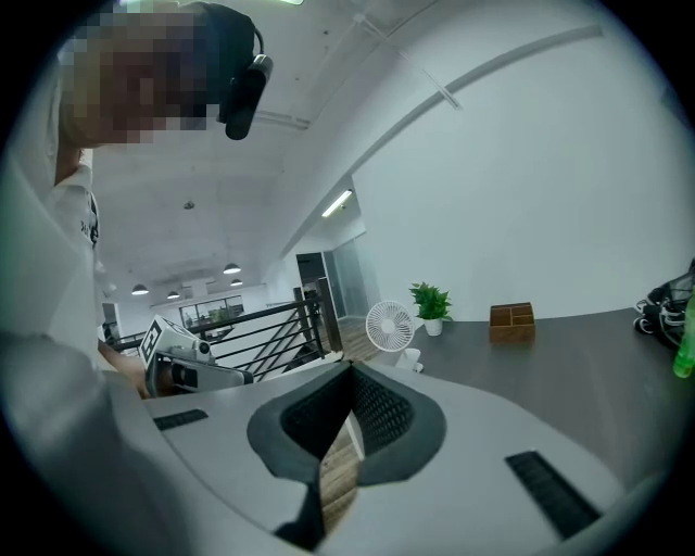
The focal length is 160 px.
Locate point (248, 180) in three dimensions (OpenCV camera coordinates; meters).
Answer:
(-2.066, -2.018, 2.715)

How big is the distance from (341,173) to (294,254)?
337.4cm

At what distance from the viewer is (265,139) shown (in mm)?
1963

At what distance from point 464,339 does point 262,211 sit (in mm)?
4857

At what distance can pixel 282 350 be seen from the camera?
2.855 m

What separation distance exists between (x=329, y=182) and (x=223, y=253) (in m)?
5.056

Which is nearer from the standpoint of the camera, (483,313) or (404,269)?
(483,313)

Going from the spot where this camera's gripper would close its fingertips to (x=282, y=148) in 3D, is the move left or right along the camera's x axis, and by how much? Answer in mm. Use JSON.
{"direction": "left", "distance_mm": 1160}

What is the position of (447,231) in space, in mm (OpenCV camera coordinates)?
(577, -286, 866)

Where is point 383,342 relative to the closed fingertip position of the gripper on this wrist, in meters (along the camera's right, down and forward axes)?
(0.107, 0.132, 0.357)

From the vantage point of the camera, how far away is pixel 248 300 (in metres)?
4.967

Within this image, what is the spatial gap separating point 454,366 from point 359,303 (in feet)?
13.598

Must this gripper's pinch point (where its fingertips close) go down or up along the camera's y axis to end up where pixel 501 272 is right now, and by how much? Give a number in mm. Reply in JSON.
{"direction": "up", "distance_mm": 95}

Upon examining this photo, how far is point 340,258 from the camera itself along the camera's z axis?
16.268ft

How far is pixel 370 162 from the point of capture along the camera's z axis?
3.949 ft

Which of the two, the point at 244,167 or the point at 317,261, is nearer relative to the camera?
the point at 244,167

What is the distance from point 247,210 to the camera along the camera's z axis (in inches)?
142.14

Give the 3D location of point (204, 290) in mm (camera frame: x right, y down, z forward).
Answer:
(-4710, 332, 4292)

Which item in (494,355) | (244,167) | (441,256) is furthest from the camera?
(244,167)

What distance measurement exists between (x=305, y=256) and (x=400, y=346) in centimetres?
468.7

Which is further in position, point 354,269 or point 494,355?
point 354,269

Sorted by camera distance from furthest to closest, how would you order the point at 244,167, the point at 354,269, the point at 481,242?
the point at 354,269, the point at 244,167, the point at 481,242

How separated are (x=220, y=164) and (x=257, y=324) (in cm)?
294.7

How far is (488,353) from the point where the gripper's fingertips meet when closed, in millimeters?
700

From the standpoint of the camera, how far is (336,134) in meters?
1.391

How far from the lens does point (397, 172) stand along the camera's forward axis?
1.036 metres

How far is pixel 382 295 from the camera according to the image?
138.4 centimetres
